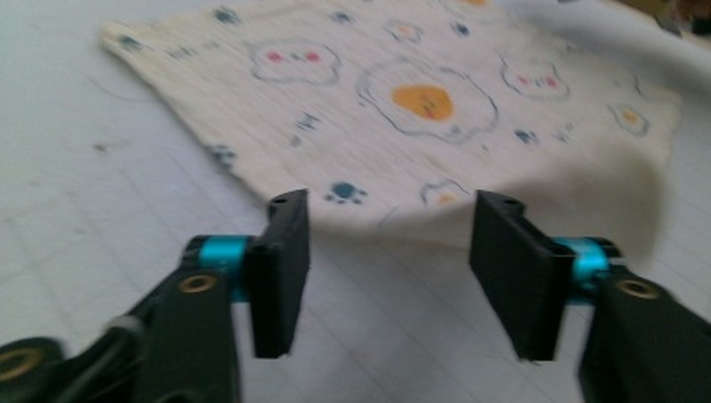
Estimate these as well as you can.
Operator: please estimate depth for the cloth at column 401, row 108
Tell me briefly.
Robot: 21.3 cm.
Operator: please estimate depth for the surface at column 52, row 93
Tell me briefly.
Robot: 17.4 cm.
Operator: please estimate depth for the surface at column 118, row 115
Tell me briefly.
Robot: 17.3 cm.
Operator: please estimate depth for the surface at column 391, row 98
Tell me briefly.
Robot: 21.7 cm.
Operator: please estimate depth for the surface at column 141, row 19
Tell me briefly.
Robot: 22.6 cm.
